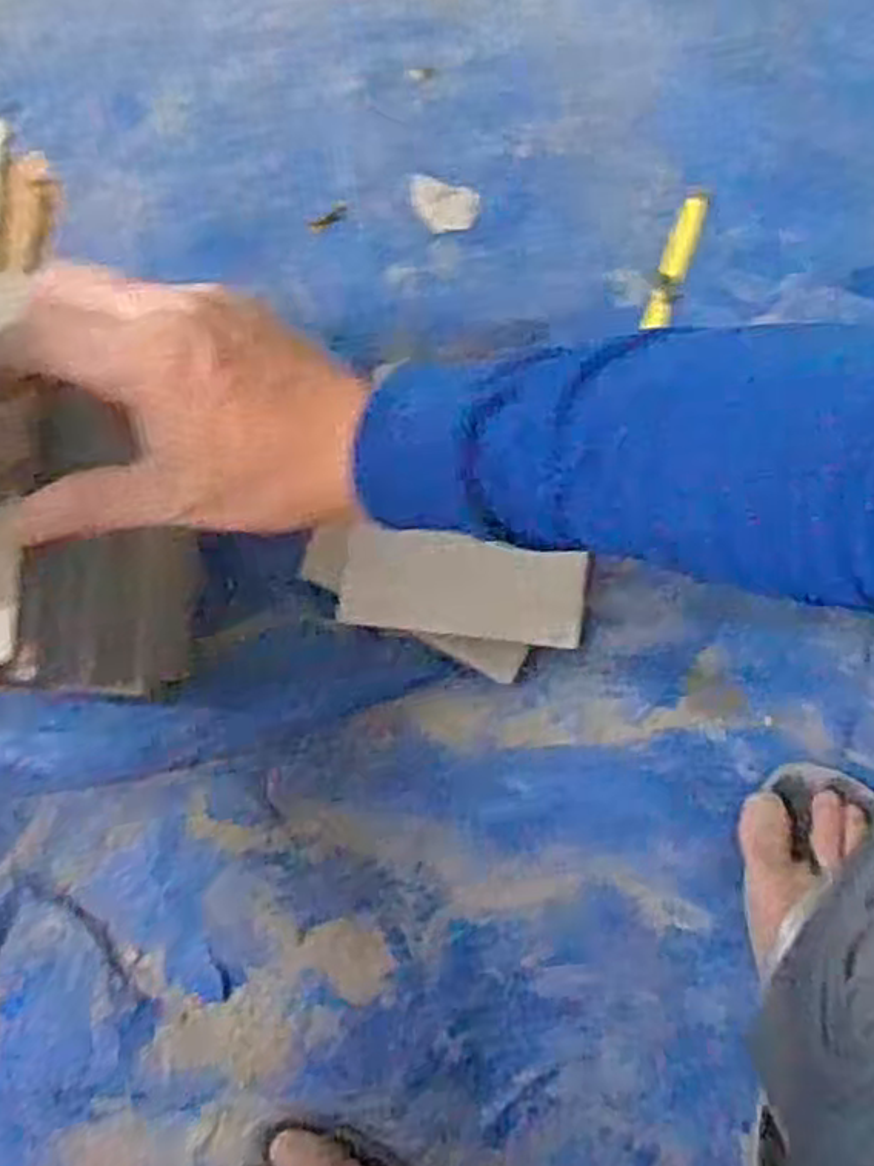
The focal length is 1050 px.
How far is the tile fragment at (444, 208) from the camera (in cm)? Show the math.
Edge pixels: (410, 204), (481, 204)
Physical size ≈ 4.7 cm
Size in the image = 481 − 410 = 71 px
Distance from the camera = focal length × physical size ÷ size in the image = 1050 × 4.7 ÷ 71 = 69.5 cm
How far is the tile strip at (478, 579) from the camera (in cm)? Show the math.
Edge pixels: (342, 570), (586, 600)
Physical size ≈ 15.4 cm
Size in the image = √((586 − 342)² + (600 − 570)²) = 246 px
Distance from the camera = focal length × physical size ÷ size in the image = 1050 × 15.4 ÷ 246 = 65.7 cm
